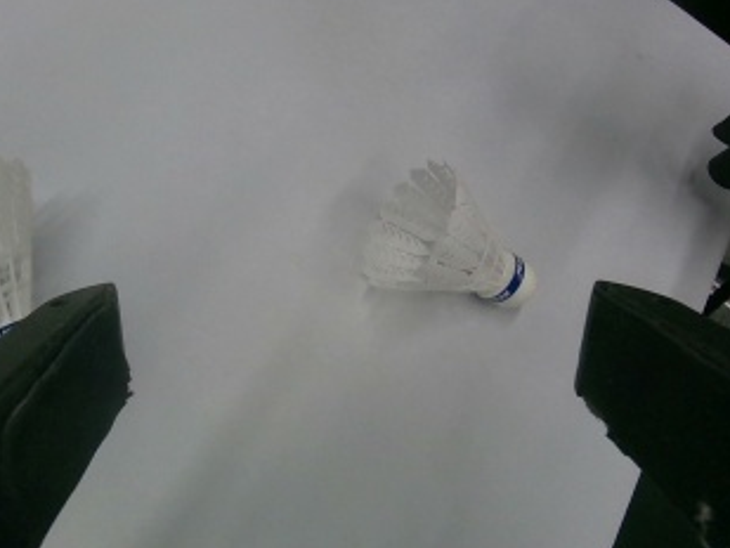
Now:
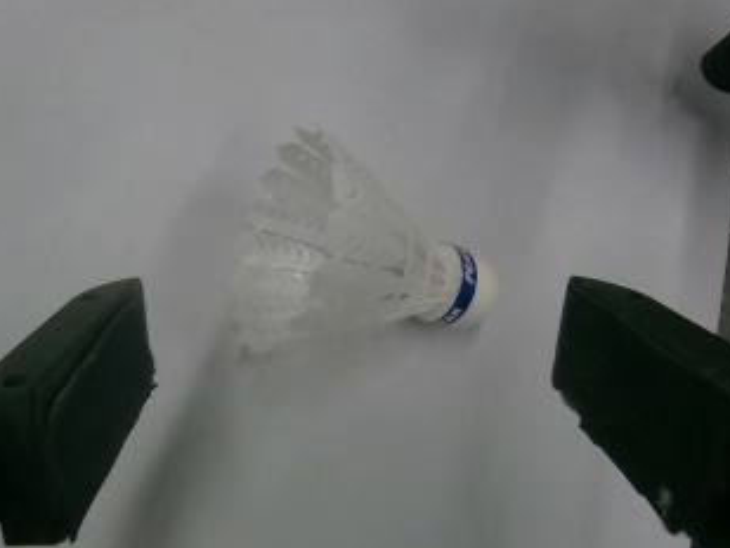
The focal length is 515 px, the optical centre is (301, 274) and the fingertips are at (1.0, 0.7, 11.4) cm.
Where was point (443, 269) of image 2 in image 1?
[503, 264]
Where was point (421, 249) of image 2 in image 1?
[493, 246]
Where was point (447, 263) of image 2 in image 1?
[507, 261]
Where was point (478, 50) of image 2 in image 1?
[547, 126]
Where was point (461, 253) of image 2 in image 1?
[516, 258]
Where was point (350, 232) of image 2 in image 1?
[446, 234]
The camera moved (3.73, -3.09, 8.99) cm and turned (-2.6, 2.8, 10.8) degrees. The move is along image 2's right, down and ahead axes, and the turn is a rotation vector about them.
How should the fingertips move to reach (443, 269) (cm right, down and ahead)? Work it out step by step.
In image 1: (503, 264)
Lens distortion: small
With the camera's turn undone = (503, 264) rotated by (2.6, -2.8, -10.8) degrees = (468, 206)
Disparity in y = 206 - 269 = -63 px
Pixels from centre = 206 - 274 = -68 px
Depth = (focal length * move down - pixels from centre * move ahead) / disparity = (515 * (-3.09) - (-68) * 8.99) / (-63) = (-1591.35 - (-611.32)) / (-63) = -980.03 / (-63) = 15.6 cm
Right of the camera = (x - centre x) * depth / focal length = (443 - 301) * 15.6 / 515 = 4.3 cm
Down from the camera = (y - centre y) * depth / focal length = (269 - 274) * 15.6 / 515 = -0.2 cm
From the fingertips = (right, down, depth) - fingertips = (4.3, -0.2, 15.6) - (1.0, 0.7, 11.4) = (3.3, -0.9, 4.2) cm
Would the fingertips close on that exact spot? no
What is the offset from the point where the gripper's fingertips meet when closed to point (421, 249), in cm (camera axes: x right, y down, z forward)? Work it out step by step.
In image 1: (493, 246)
Lens distortion: small
With the camera's turn undone = (493, 246) rotated by (2.6, -2.8, -10.8) degrees = (455, 190)
Disparity in y = 190 - 249 = -59 px
Pixels from centre = 190 - 274 = -84 px
Depth = (focal length * move down - pixels from centre * move ahead) / disparity = (515 * (-3.09) - (-84) * 8.99) / (-59) = (-1591.35 - (-755.16)) / (-59) = -836.19 / (-59) = 14.2 cm
Right of the camera = (x - centre x) * depth / focal length = (421 - 301) * 14.2 / 515 = 3.3 cm
Down from the camera = (y - centre y) * depth / focal length = (249 - 274) * 14.2 / 515 = -0.7 cm
From the fingertips = (right, down, depth) - fingertips = (3.3, -0.7, 14.2) - (1.0, 0.7, 11.4) = (2.3, -1.4, 2.8) cm
Would the fingertips close on that exact spot? no
